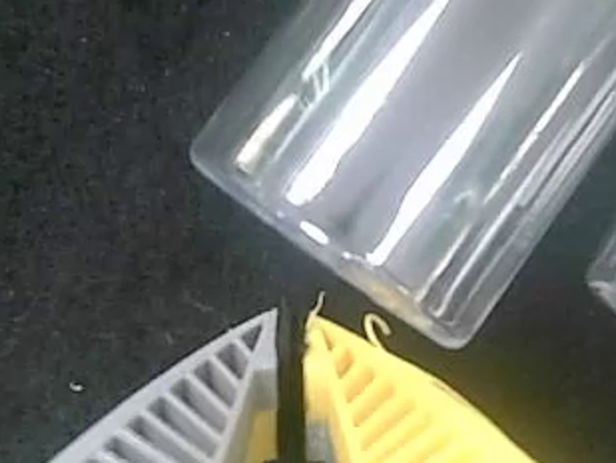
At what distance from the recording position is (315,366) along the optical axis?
4.84 inches

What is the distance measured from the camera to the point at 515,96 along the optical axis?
12.3 cm

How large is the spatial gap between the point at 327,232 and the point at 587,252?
41 mm

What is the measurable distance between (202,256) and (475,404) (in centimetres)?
4.6

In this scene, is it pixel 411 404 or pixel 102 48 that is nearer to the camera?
pixel 411 404

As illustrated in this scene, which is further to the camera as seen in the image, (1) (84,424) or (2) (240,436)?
(1) (84,424)

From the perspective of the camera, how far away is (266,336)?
0.414ft

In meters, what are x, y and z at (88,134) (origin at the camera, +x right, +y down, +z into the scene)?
(-0.033, -0.015, 0.139)

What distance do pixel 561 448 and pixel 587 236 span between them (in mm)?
32

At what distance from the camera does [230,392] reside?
0.117 m

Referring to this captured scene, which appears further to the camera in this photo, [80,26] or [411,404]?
[80,26]

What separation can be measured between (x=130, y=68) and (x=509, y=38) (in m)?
0.057

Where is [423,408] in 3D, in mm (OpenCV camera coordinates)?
(14, 22, 110)

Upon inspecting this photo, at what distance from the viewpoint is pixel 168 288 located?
137 millimetres

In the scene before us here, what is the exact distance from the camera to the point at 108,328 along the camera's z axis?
13.7cm

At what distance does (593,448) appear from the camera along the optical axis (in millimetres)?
133

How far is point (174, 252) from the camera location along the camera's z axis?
0.137 metres

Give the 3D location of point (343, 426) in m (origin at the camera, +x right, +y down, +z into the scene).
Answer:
(0.004, 0.024, 0.111)

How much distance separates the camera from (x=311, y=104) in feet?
0.419

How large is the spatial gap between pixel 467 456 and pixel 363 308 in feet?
0.124

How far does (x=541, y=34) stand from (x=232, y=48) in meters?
0.046
